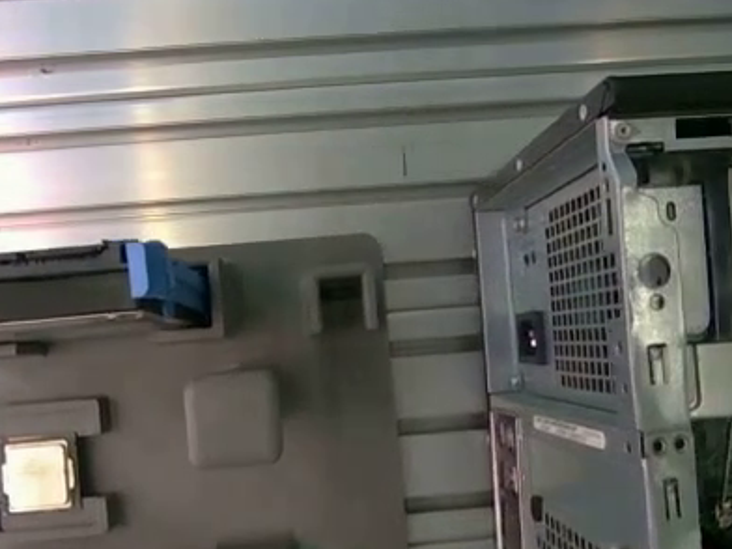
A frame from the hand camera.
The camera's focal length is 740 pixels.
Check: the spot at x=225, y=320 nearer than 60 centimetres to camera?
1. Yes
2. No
1. Yes

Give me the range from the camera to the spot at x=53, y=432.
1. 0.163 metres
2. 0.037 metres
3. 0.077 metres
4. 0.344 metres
4. 0.344 metres

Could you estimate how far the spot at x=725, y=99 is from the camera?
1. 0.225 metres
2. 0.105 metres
1. 0.225 metres

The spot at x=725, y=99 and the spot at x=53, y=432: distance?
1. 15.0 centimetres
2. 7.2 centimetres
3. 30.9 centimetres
3. 30.9 centimetres

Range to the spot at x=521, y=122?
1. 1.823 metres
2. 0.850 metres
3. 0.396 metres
3. 0.396 metres

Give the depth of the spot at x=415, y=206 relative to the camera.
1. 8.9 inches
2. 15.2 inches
2. 15.2 inches

